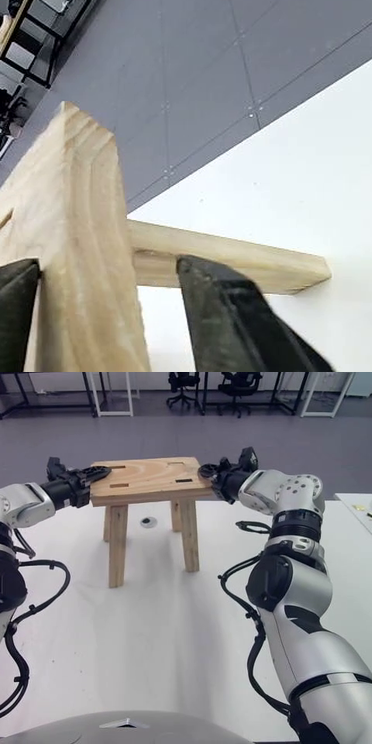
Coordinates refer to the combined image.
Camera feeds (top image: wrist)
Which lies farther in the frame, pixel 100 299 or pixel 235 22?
pixel 235 22

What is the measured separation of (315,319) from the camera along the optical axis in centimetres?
24.3

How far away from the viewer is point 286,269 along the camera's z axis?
0.217 m

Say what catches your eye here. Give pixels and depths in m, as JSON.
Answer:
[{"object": "board", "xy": [85, 315], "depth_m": 0.077}]

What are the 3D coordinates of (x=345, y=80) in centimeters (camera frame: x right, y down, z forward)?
(11.6, -7.7, 30.0)

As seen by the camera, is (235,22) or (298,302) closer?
(298,302)

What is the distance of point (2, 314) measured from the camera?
0.065 m

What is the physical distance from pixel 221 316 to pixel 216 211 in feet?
0.894

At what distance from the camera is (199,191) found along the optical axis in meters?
0.368

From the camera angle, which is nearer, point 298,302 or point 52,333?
point 52,333

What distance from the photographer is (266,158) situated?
0.323 metres

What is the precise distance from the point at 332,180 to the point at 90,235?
0.222 metres

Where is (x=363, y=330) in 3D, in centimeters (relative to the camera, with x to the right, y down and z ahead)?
(10.6, 8.8, 22.3)

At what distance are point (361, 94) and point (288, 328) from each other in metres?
0.259

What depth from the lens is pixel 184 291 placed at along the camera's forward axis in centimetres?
9.4

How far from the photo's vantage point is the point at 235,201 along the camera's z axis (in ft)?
1.078

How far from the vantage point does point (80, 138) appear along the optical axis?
120 millimetres

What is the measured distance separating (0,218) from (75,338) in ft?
0.314
